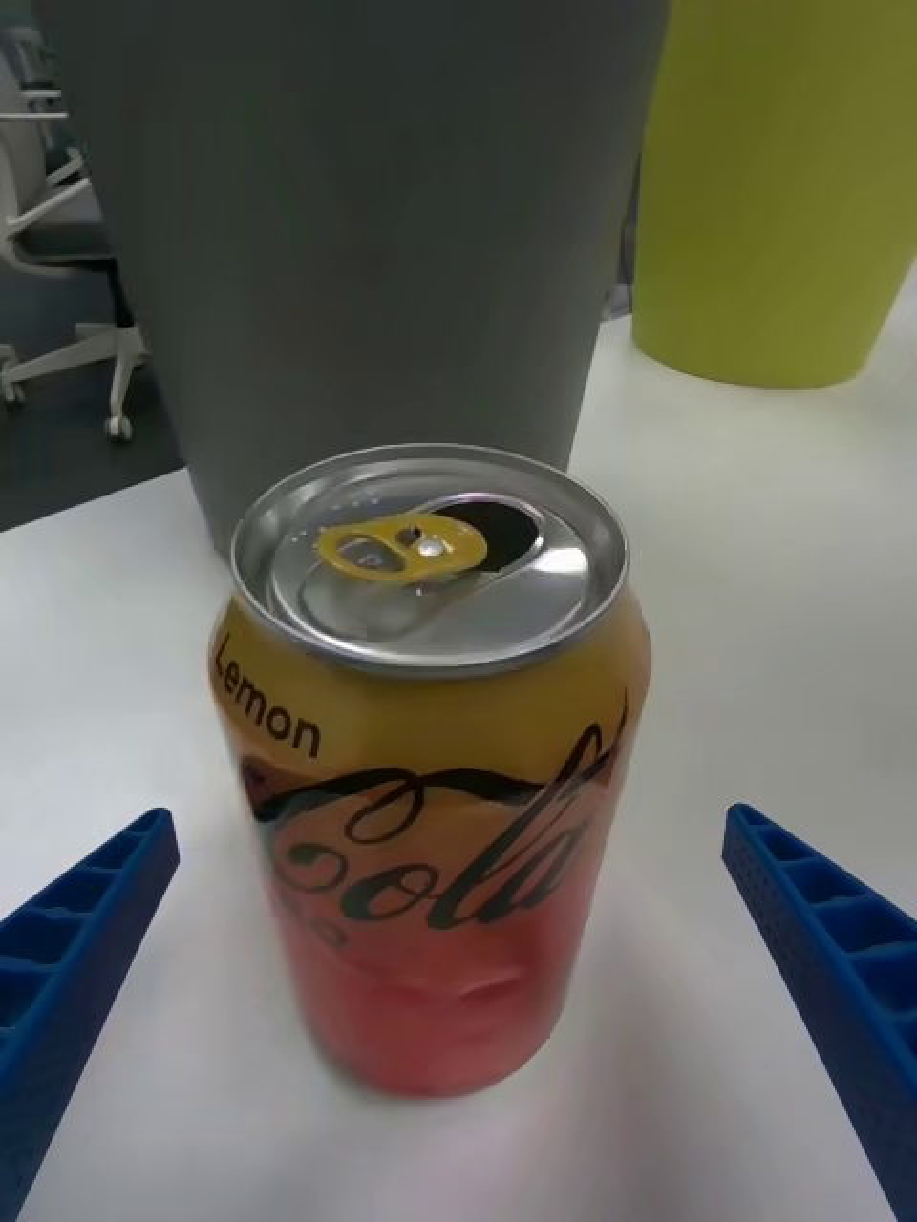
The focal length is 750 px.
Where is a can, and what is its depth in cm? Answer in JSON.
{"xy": [430, 718], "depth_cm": 9.0}
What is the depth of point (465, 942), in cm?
11.5
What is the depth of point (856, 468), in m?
0.39
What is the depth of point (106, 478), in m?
1.84
